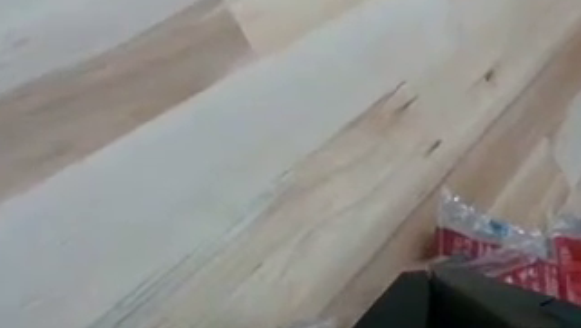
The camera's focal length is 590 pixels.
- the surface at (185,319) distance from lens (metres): 0.21
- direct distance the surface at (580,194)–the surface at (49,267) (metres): 0.34
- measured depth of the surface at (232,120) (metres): 0.25
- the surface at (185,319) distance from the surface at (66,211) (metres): 0.05
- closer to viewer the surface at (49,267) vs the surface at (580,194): surface at (49,267)
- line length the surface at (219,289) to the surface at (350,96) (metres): 0.12
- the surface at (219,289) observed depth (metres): 0.22
